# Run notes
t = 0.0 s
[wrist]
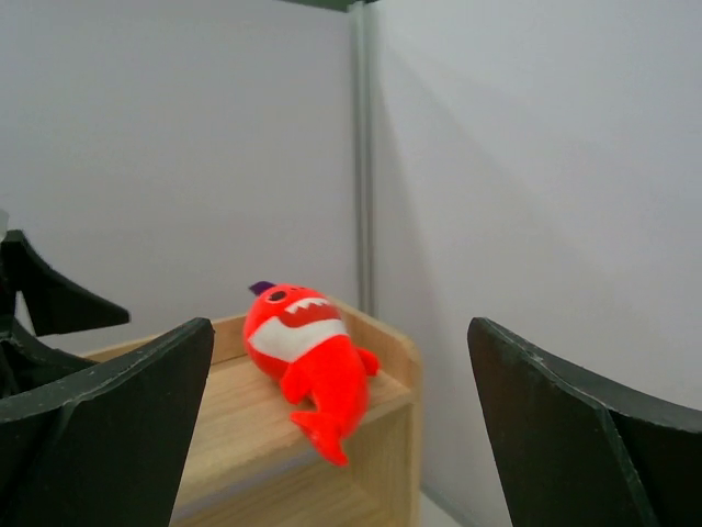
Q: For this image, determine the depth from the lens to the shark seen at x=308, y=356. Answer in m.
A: Estimated at 0.42 metres.
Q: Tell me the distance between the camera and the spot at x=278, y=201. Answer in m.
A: The spot at x=278, y=201 sits about 0.78 metres away.
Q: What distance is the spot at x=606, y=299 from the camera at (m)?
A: Roughly 0.54 metres.
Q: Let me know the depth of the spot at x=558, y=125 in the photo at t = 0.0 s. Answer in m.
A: Looks like 0.54 metres.
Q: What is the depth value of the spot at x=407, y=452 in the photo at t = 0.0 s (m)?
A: Roughly 0.50 metres.
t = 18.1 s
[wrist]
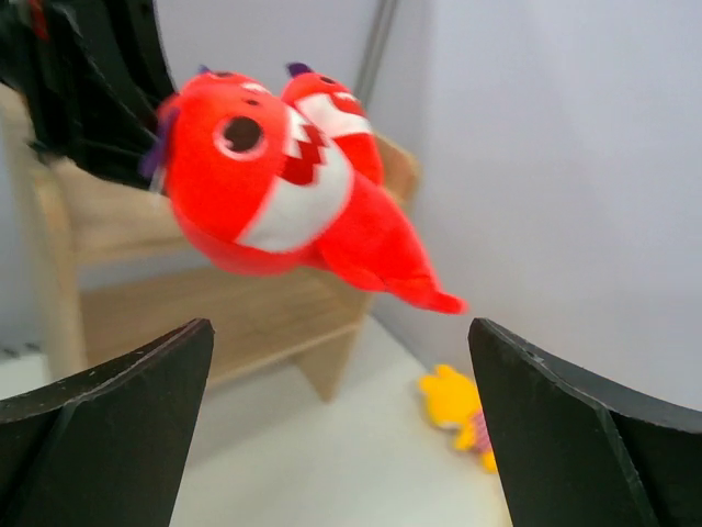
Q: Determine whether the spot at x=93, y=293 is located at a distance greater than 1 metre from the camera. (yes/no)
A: No
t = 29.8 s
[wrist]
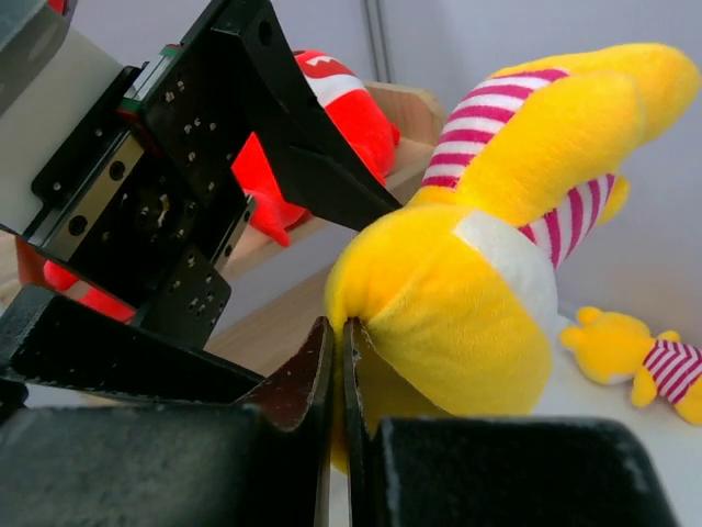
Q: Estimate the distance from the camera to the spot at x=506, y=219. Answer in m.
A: Depth: 0.14 metres.
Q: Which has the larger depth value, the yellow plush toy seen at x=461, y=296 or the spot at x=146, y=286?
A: I'd go with the spot at x=146, y=286.
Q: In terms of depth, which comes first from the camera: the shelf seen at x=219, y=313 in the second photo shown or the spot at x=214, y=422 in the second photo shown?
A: The shelf seen at x=219, y=313 in the second photo shown is closest.
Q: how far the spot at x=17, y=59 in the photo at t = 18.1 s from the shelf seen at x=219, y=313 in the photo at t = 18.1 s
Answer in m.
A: Straight line: 0.42 metres.
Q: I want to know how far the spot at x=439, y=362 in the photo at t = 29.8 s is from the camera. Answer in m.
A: That's 0.14 metres.
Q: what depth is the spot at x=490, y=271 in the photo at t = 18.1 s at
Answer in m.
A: I'd say 0.80 metres.
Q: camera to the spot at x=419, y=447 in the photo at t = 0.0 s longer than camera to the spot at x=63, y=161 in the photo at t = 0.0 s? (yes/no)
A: No
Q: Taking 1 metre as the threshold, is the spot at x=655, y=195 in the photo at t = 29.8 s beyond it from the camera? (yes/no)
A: No
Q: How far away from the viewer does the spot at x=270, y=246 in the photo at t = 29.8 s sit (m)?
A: Somewhere near 0.36 metres.
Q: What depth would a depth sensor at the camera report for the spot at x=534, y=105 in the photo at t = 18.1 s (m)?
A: 0.68 metres.
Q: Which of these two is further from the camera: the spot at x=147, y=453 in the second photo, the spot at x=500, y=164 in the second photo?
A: Looks like the spot at x=500, y=164 in the second photo.
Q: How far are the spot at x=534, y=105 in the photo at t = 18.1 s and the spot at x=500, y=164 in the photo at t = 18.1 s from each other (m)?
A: Best guess: 0.11 metres.
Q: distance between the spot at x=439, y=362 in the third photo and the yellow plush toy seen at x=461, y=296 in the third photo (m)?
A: Estimated: 0.02 metres.
